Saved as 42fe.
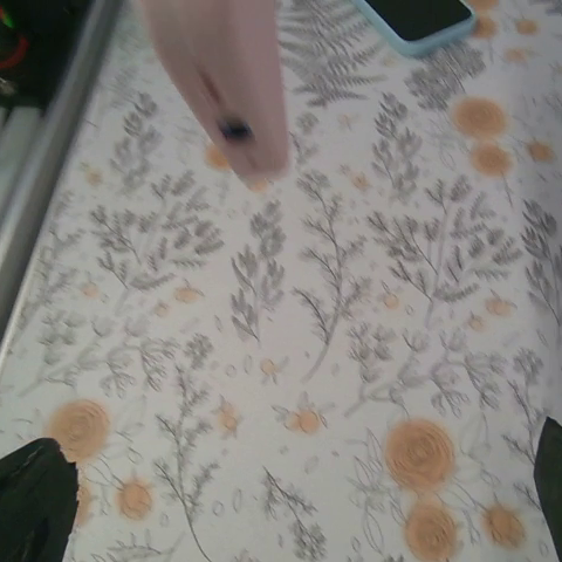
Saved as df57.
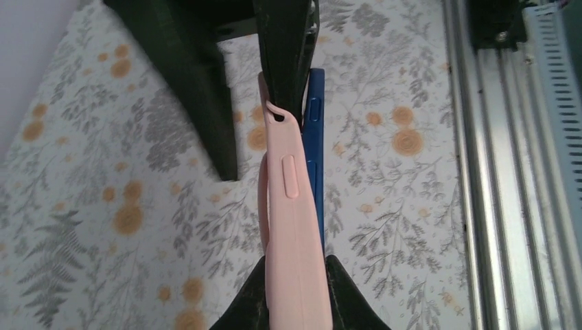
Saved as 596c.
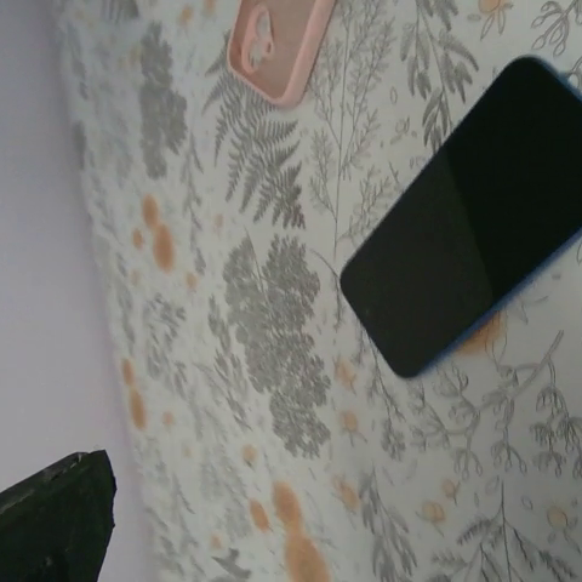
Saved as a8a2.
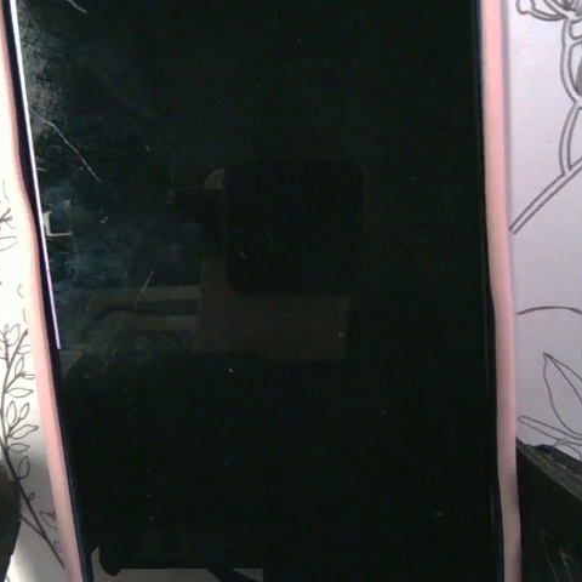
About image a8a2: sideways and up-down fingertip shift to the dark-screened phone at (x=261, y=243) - 1 millimeter to the left, then 41 millimeters up
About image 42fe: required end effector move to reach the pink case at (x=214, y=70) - 14 millimeters to the left, then 69 millimeters up, then 0 millimeters forward
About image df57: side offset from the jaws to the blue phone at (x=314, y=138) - 6 millimeters to the right
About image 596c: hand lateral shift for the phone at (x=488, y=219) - 56 millimeters to the right
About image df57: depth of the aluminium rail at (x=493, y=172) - 365 millimeters
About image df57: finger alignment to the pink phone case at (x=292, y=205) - 2 millimeters to the left, then 29 millimeters up
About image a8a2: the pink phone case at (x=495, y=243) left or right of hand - Right
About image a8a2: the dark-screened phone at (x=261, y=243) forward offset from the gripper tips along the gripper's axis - 14 millimeters
